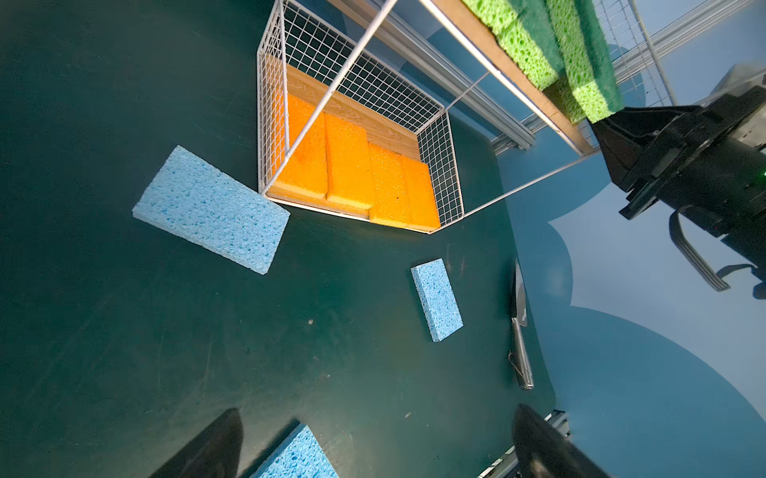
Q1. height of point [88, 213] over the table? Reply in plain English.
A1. It's 0.0 cm up.

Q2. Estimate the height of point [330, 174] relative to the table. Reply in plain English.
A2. Its height is 3.1 cm.

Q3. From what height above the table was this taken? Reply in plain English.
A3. The camera is at 29.6 cm.

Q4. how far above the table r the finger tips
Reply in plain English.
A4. The drop is 21.3 cm.

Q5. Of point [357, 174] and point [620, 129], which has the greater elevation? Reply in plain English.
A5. Point [620, 129] is higher.

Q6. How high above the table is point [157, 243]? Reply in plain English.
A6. Its height is 0.0 cm.

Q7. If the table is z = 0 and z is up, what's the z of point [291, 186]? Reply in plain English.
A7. Its height is 2.8 cm.

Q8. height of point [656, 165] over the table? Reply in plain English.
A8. Its height is 29.3 cm.

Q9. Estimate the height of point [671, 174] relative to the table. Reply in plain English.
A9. It's 29.9 cm up.

